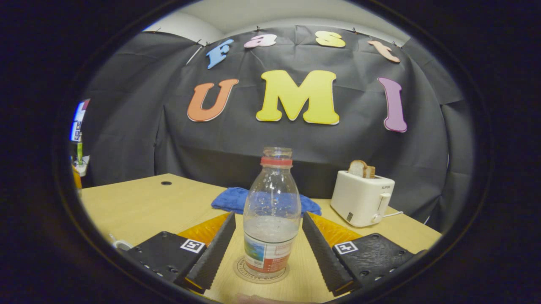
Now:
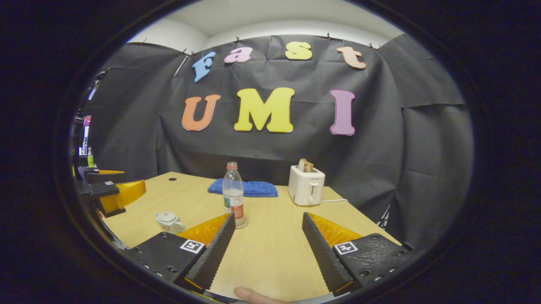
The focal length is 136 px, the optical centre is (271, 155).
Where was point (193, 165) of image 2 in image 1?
[196, 167]
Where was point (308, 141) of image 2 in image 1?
[360, 137]
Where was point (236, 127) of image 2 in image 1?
[258, 117]
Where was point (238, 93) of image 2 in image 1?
[263, 75]
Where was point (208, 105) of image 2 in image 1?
[222, 91]
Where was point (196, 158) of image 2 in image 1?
[201, 157]
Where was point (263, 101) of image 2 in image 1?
[297, 84]
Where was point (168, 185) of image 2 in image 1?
[161, 190]
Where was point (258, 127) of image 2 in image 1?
[291, 117]
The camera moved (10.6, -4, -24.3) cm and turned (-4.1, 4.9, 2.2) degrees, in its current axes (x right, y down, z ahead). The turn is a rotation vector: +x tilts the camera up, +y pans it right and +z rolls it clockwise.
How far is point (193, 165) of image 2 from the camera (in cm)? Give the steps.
Match in image 1: (196, 167)
Lens distortion: too large to triangulate
Depth ≈ 87.2 cm
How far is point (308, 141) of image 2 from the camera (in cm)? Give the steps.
Match in image 1: (360, 137)
Lens distortion: too large to triangulate
Depth ≈ 72.6 cm
